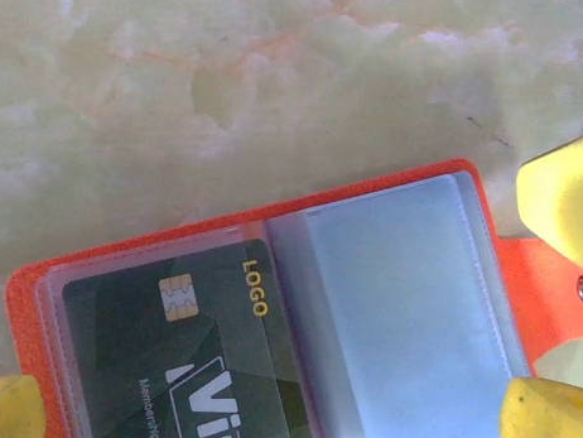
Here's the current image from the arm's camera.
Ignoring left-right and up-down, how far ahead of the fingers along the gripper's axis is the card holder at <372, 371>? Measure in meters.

0.033 m in the pointing direction.

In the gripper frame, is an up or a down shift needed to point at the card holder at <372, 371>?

For pointing at the card holder at <372, 371>, the required vertical shift in the gripper's own frame is down.

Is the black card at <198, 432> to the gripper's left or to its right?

My answer: left.

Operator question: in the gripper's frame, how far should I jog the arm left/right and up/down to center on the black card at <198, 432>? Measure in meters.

In the gripper frame, pointing the fingers straight at the black card at <198, 432> calls for a shift of 0.018 m to the left and 0.038 m down.

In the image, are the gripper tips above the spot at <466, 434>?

Yes.

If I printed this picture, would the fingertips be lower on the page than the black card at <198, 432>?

No.

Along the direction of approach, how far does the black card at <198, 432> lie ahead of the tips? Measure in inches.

Roughly 0.6 in ahead of the tips.

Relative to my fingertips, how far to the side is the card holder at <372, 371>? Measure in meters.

For the card holder at <372, 371>: 0.029 m to the right.

